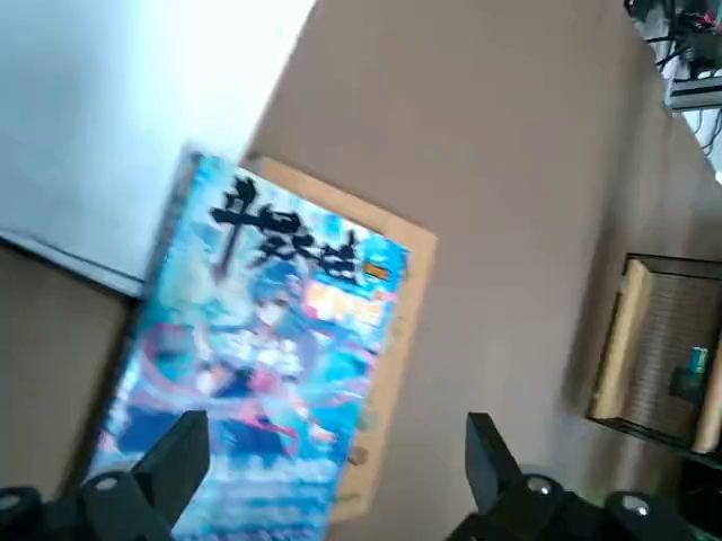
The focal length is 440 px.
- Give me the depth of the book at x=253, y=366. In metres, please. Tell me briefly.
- 0.235 m from the camera.
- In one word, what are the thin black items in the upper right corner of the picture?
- Cables
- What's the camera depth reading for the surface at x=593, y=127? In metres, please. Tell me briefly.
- Depth: 0.579 m.
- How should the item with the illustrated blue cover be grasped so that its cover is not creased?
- It should be gripped gently by an edge, keeping it flat without bending the cover.
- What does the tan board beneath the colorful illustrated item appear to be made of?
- Wood
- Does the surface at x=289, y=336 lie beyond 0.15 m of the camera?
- Yes
